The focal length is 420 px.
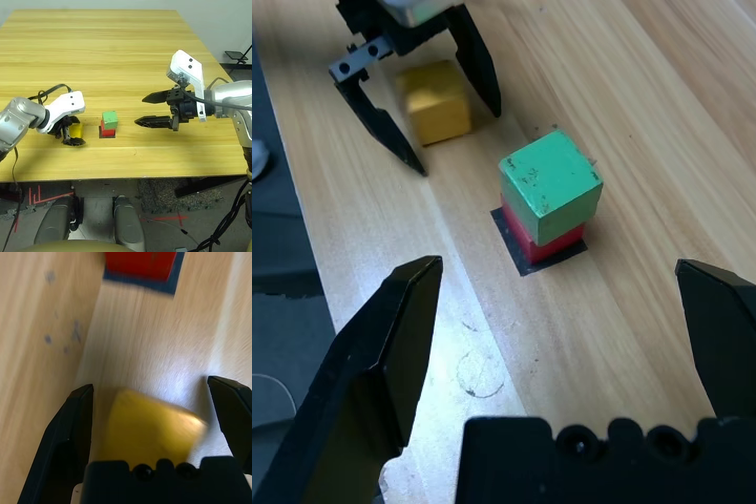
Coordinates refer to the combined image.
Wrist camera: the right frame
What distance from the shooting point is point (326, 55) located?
35.8 centimetres

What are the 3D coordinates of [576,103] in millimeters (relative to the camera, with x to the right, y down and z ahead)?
(57, -117, 323)

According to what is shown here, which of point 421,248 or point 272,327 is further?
point 272,327

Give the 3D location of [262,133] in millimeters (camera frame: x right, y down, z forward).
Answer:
(-740, -364, 1296)

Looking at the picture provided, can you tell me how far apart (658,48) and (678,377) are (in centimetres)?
26.6

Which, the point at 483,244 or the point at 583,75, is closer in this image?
the point at 483,244

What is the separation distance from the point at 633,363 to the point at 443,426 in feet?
0.388

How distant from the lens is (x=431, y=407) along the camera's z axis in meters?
0.245

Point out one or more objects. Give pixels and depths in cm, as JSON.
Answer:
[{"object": "green block", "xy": [550, 185], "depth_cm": 21.3}, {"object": "yellow block", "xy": [434, 101], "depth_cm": 28.1}]

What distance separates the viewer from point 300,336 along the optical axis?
3.371 ft

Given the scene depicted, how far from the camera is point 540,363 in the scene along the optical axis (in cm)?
25.0

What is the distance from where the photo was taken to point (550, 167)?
0.218m

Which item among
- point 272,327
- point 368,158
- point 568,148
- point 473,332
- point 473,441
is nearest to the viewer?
point 473,441

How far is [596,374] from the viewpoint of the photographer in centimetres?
24.5

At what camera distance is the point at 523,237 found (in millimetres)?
257

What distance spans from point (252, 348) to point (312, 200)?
0.904 m

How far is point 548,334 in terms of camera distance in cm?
25.6

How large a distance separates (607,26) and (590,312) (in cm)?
25.3
